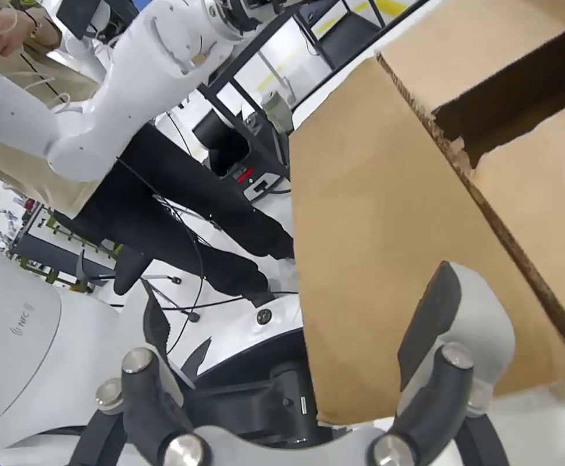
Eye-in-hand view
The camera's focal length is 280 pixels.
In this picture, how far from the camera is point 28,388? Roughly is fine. roughly 30cm
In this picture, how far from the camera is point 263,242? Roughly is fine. roughly 108cm
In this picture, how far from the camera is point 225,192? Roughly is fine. roughly 95cm
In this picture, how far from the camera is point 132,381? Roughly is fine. roughly 7cm
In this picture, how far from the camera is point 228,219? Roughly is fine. roughly 99cm
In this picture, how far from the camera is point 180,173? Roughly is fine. roughly 83cm
